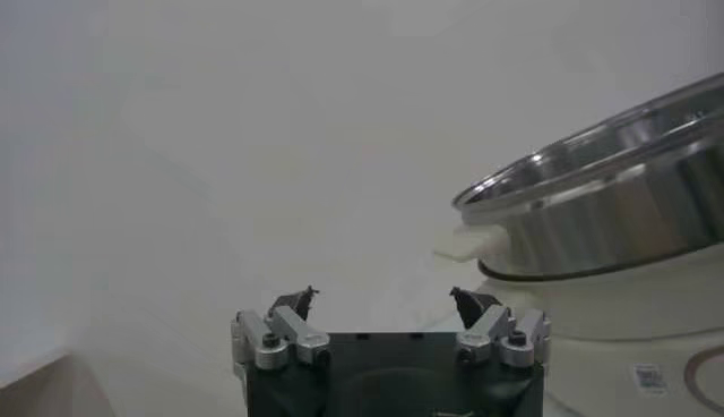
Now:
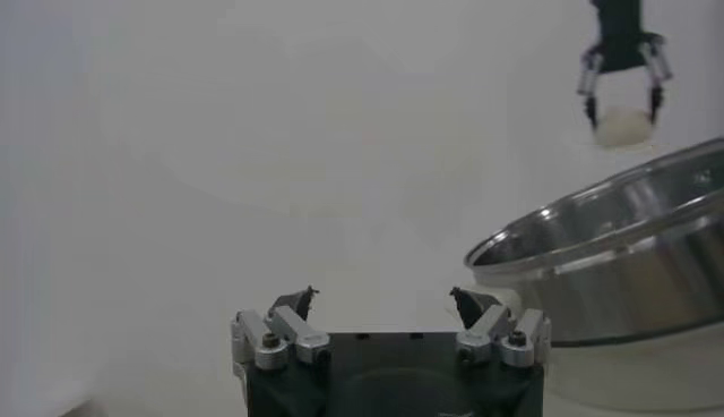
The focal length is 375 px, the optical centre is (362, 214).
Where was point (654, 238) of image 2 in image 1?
[644, 165]
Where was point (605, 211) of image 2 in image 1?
[597, 155]
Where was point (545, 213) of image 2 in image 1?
[537, 158]
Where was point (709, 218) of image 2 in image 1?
[702, 143]
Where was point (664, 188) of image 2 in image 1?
[657, 131]
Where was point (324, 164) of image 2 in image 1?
[311, 113]
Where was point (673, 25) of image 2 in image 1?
out of view
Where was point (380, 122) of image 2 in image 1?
[370, 69]
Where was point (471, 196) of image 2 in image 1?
[462, 147]
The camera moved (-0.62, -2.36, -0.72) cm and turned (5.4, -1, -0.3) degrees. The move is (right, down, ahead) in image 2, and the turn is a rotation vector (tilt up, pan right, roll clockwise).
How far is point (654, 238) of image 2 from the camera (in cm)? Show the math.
In image 1: (644, 165)
Lens distortion: small
Without the rotation = (644, 165) rotated by (-5.4, 1, 0.3) degrees = (652, 202)
Parallax in y = 202 - 238 = -36 px
Pixels from centre = 202 - 214 = -12 px
Depth = (focal length * move down - pixels from centre * move ahead) / parallax = (375 * (-2.36) - (-12) * (-0.72)) / (-36) = (-885 - 8.64) / (-36) = -893.64 / (-36) = 24.8 cm
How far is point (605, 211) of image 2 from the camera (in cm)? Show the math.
In image 1: (597, 155)
Lens distortion: small
Without the rotation = (597, 155) rotated by (-5.4, 1, 0.3) degrees = (604, 192)
Parallax in y = 192 - 211 = -19 px
Pixels from centre = 192 - 214 = -22 px
Depth = (focal length * move down - pixels from centre * move ahead) / parallax = (375 * (-2.36) - (-22) * (-0.72)) / (-19) = (-885 - 15.84) / (-19) = -900.84 / (-19) = 47.4 cm
